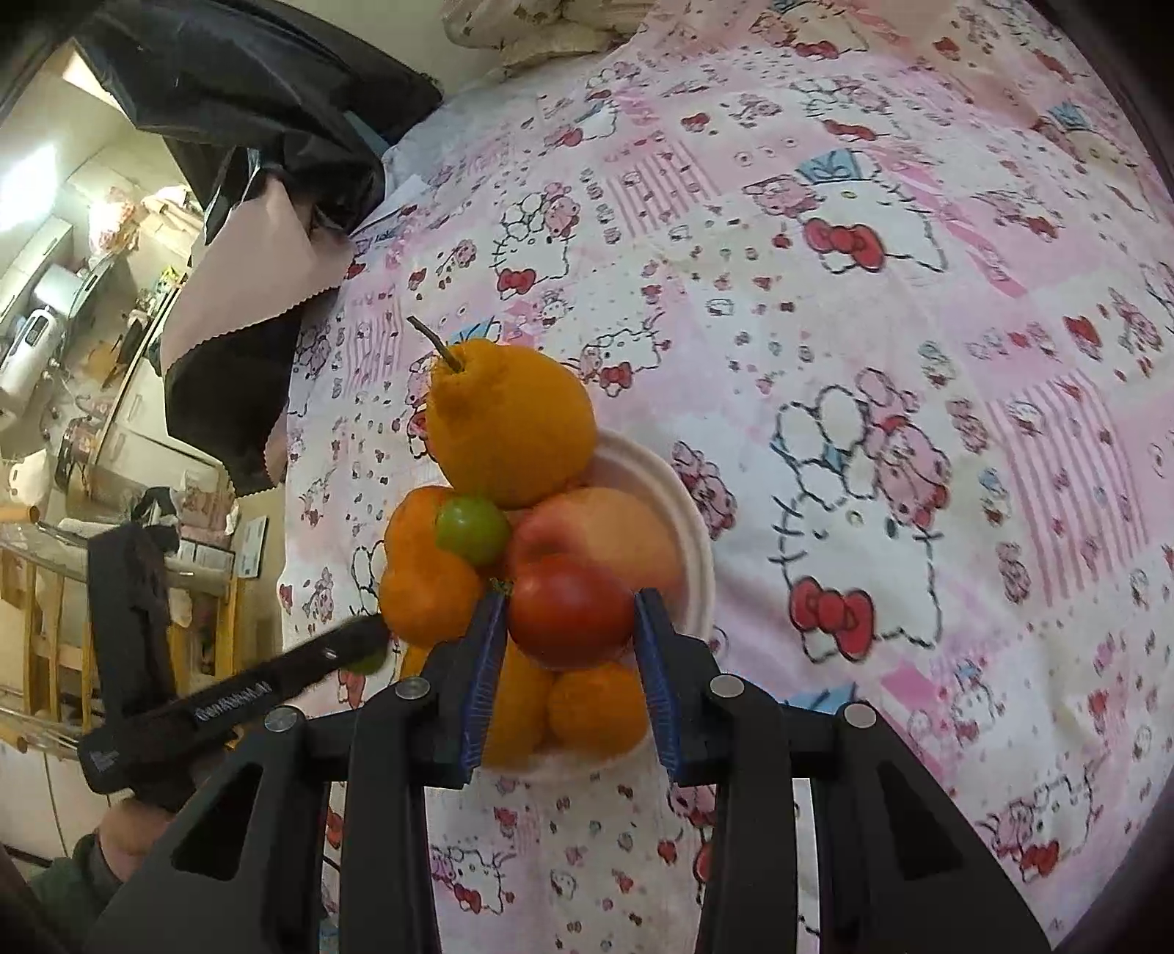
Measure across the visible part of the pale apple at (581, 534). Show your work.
Real size ≈ 7.3 cm
Edges: (516, 526), (677, 548)
Apparent size = √((677 - 516)² + (548 - 526)²) = 162 px
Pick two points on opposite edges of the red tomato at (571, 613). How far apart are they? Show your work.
Real size ≈ 3.2 cm
Edges: (571, 554), (571, 668)
Apparent size = 668 - 554 = 114 px
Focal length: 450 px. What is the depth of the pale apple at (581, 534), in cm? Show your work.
Distance from the camera = focal length · real size / apparent size = 450 · 7.3 / 162 = 20.3 cm
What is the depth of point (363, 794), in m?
0.049
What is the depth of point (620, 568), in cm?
17.9
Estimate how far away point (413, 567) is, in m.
0.176
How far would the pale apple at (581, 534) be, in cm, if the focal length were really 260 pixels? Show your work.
Distance from the camera = focal length · real size / apparent size = 260 · 7.3 / 162 = 11.7 cm
